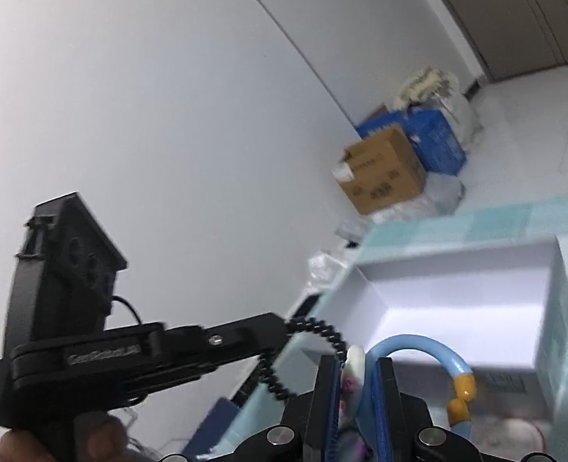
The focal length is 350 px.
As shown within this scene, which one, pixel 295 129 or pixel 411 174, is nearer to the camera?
pixel 411 174

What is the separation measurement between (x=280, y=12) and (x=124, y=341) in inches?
58.05

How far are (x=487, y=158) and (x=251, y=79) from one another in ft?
3.236

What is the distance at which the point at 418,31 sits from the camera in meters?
1.764

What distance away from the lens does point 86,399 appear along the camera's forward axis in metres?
0.132

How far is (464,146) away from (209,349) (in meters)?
1.534

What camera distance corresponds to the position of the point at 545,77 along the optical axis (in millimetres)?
1561

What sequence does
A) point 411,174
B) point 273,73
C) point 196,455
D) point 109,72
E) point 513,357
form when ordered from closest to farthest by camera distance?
point 513,357 → point 196,455 → point 109,72 → point 411,174 → point 273,73

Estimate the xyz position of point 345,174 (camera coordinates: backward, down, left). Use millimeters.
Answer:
(-1195, -199, -209)

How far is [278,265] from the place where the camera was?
1.171 metres

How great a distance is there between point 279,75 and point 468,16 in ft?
5.253

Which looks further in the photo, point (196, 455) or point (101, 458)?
point (196, 455)

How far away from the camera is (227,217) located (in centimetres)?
109.8

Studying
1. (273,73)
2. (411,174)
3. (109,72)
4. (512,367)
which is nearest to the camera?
(512,367)

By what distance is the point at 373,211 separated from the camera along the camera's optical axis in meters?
1.229

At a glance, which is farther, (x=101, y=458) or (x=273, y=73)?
(x=273, y=73)

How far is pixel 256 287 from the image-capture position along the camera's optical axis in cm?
112.4

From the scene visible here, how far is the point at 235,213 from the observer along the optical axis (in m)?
1.112

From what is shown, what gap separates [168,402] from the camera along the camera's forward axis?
92.8 cm

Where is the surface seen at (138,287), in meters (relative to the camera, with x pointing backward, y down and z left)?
(-0.938, 0.146, 0.423)

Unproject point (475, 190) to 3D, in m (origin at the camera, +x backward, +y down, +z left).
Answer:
(-1.139, -0.165, -0.686)

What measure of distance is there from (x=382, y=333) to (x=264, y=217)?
89.0 cm

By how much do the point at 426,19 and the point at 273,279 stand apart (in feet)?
6.261
